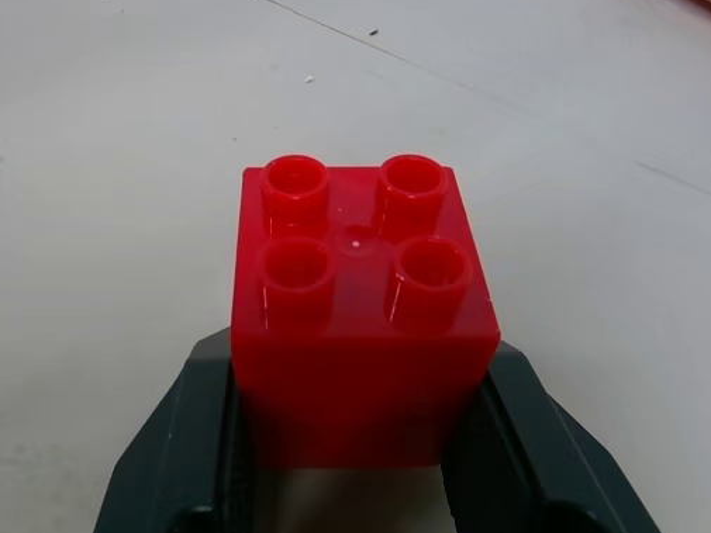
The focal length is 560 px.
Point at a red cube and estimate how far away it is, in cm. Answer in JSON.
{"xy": [366, 329], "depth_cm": 6.5}
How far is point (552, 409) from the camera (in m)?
0.067
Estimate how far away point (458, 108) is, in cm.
16.5
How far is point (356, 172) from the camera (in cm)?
8.5
